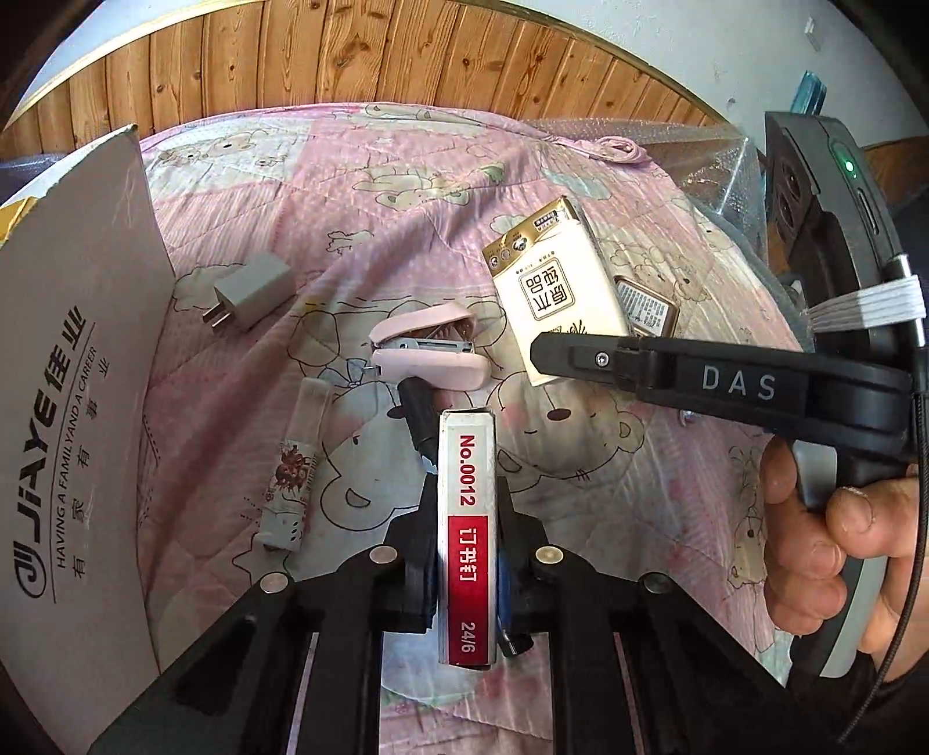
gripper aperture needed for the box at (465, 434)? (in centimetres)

Just about 1.4 cm.

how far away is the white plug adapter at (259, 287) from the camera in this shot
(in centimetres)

About 16.9 cm from the camera.

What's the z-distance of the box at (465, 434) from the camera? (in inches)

The depth is 3.6 in.

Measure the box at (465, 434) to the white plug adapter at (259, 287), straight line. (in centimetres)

Straight line: 15.4 cm.

